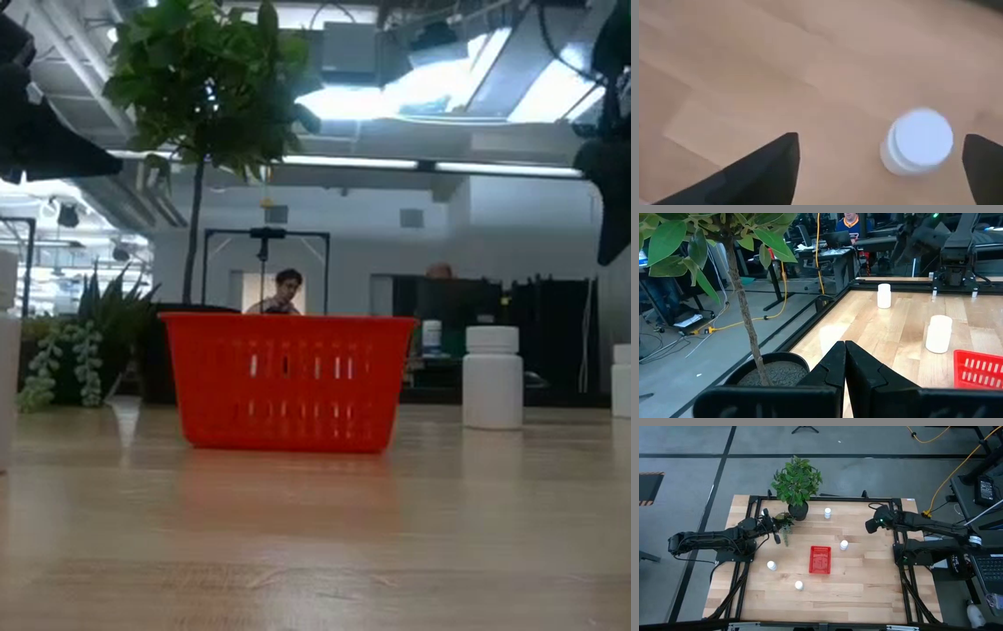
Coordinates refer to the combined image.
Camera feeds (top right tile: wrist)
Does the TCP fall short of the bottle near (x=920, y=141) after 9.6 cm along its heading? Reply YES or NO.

NO

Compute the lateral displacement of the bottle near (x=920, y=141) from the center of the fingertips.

In the left-right direction, the bottle near (x=920, y=141) is displaced from the claw by 3.0 cm right.

